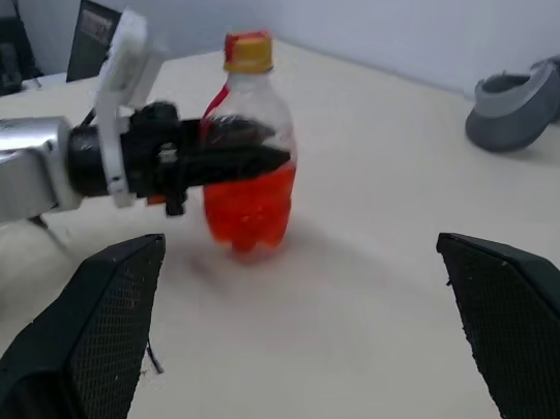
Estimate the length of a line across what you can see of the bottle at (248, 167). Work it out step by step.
Real span: about 16.0 cm
Edge pixels: (243, 33), (252, 249)
Span in pixels = sqrt((252 - 243)^2 + (249 - 33)^2) = 216 px
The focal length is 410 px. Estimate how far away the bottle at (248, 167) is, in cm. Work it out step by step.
Depth = focal length * real span / span in pixels = 410 * 16.0 / 216 = 30.4 cm
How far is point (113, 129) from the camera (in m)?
0.253
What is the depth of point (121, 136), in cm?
26.0
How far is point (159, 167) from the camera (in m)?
0.263
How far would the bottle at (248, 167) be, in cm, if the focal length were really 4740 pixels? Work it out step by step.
Depth = focal length * real span / span in pixels = 4740 * 16.0 / 216 = 351.1 cm
